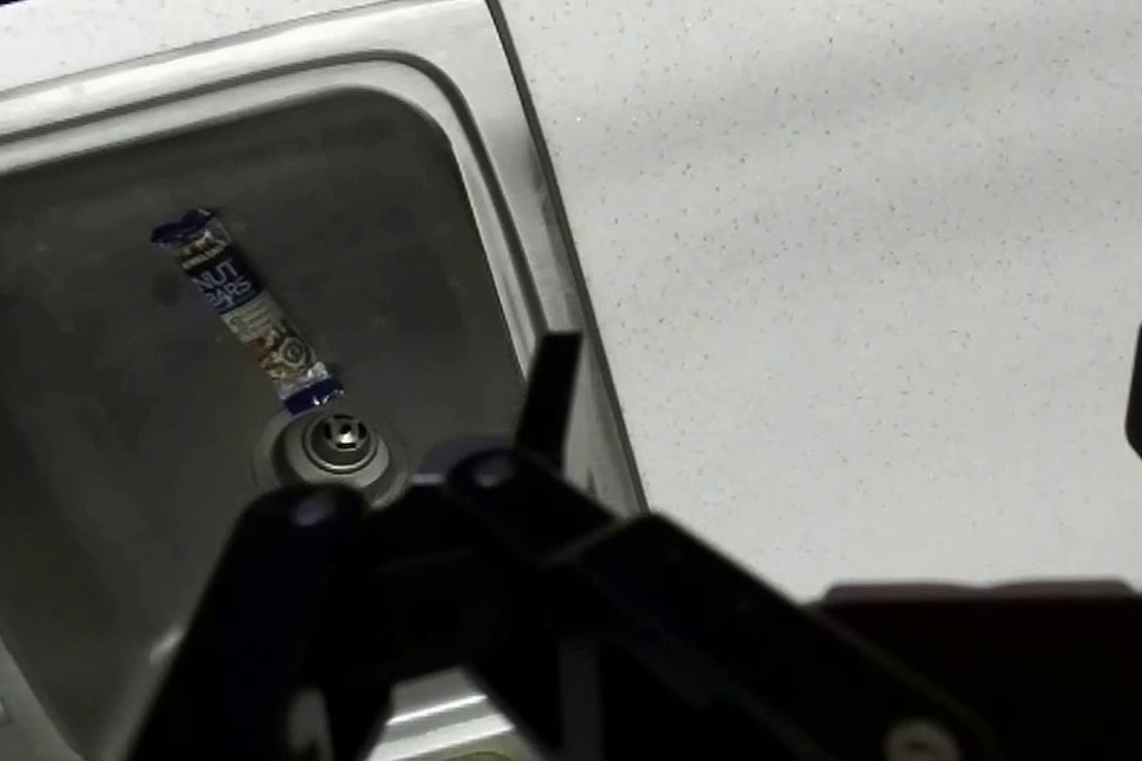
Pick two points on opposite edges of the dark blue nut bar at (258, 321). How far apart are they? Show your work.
Physical span ≈ 16.0 cm
Edges: (178, 221), (322, 402)
Span in the image = √((322 - 178)² + (402 - 221)²) = 231 px
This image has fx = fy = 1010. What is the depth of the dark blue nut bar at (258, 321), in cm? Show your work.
Depth = focal length × physical span / span in the image = 1010 × 16.0 / 231 = 70.0 cm
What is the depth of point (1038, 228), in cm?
61.2
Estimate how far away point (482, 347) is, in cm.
73.2
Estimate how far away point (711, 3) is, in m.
0.543
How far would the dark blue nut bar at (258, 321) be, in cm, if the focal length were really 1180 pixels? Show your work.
Depth = focal length × physical span / span in the image = 1180 × 16.0 / 231 = 81.7 cm
